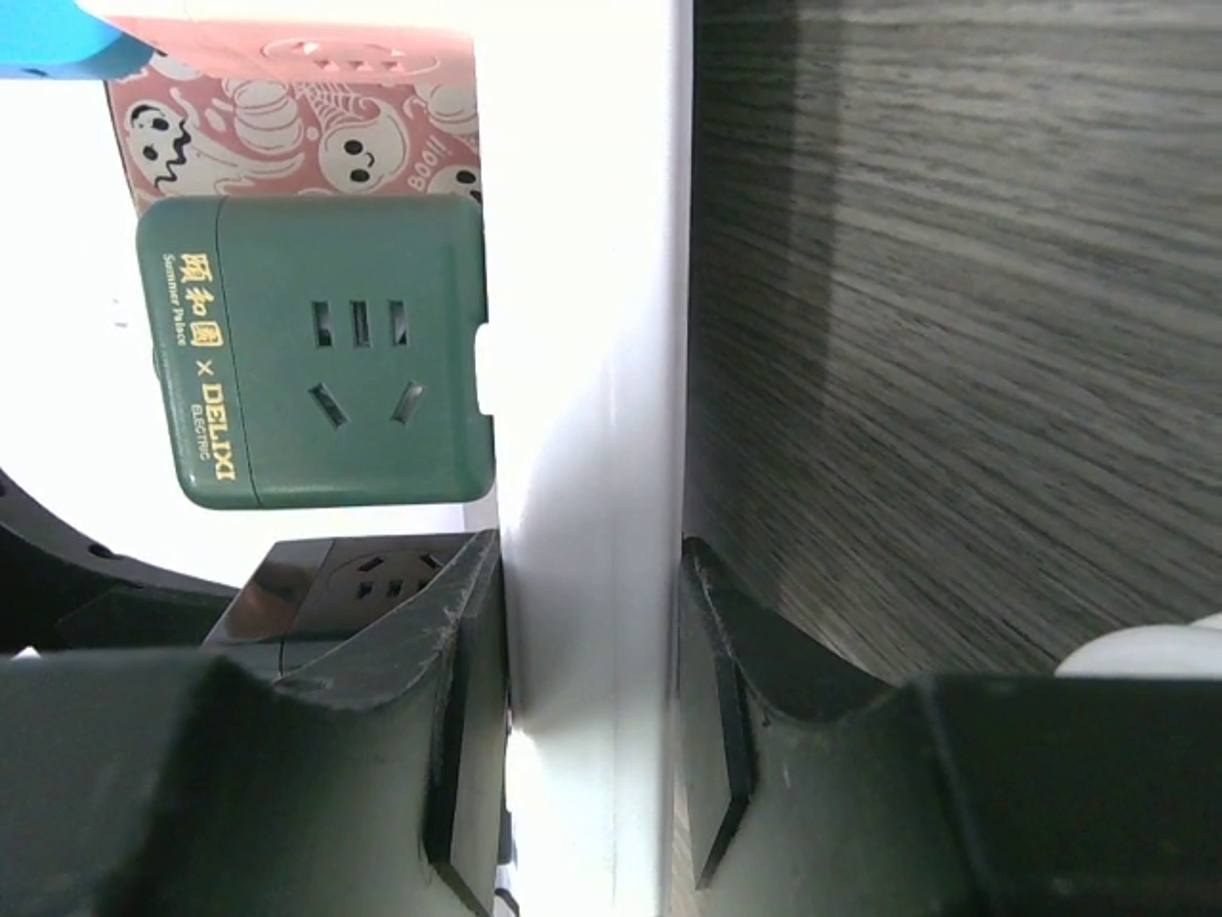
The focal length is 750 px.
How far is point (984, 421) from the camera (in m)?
0.101
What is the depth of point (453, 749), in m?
0.076
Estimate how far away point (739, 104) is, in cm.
13.7
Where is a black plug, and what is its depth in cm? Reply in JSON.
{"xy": [354, 574], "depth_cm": 16.9}
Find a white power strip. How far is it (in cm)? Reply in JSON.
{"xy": [590, 383], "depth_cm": 11.0}
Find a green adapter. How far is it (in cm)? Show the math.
Location: (325, 354)
Opposite edges: (309, 197), (321, 506)
Apparent span = √((321 − 309)² + (506 − 197)²) = 309 px
Actual span ≈ 5.5 cm
Depth = focal length × actual span / apparent span = 750 × 5.5 / 309 = 13.3 cm
